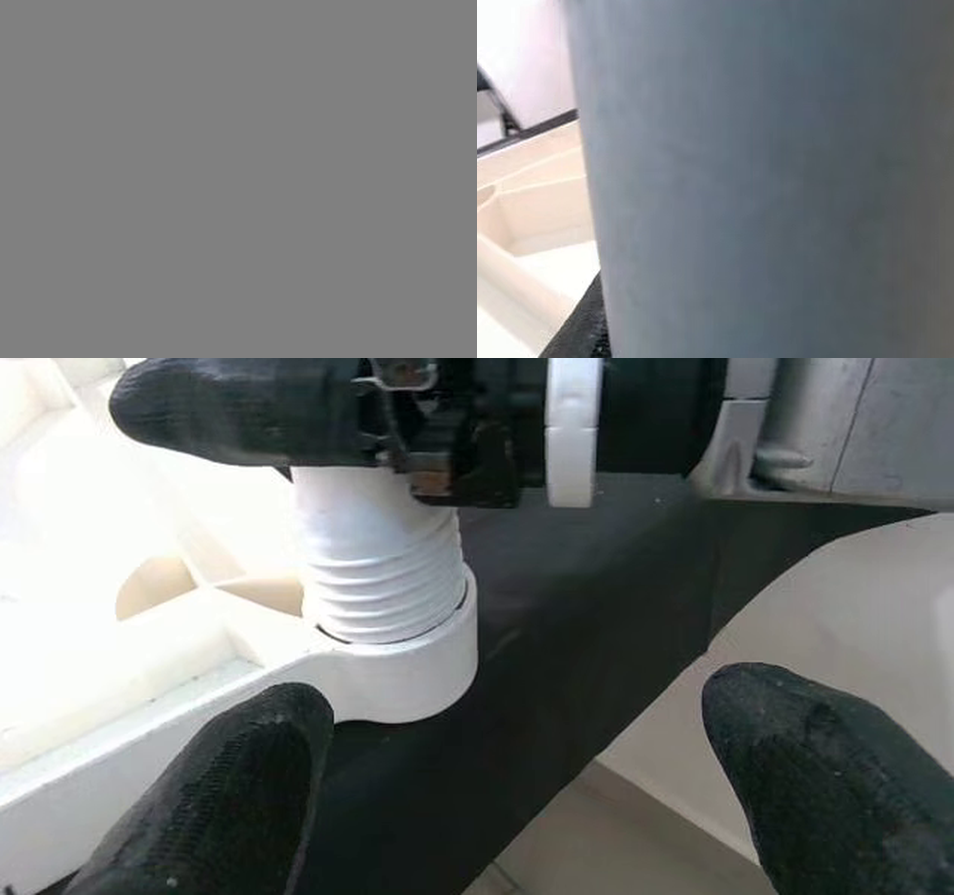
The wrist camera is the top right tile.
How distant is the point at (824,283) from the point at (606,62)? (in cm) Reply in plain English.
The point at (606,62) and the point at (824,283) are 2.9 centimeters apart.
how about the point at (660,76), is it farther than 8 centimeters from the camera
Return a boolean.
False
what depth is the point at (895,191) at
(in cm) Reply in plain English.
In this image, the depth of the point at (895,191) is roughly 4.6 centimeters.
Quick one: depth of the point at (606,62)? (in cm) Reply in plain English.
The range from the camera to the point at (606,62) is 4.8 centimeters.
The point at (860,38) — depth? (in cm) Reply in plain English.
The distance from the camera to the point at (860,38) is 4.1 centimeters.
Guess how far the point at (704,0) is from the lens. (in cm) Reply in plain English.
The image puts the point at (704,0) at a depth of 4.1 centimeters.
What is the distance between the camera and the point at (824,283)? (in cm) Reply in plain English.
Measured from the camera, the point at (824,283) is 4.8 centimeters away.
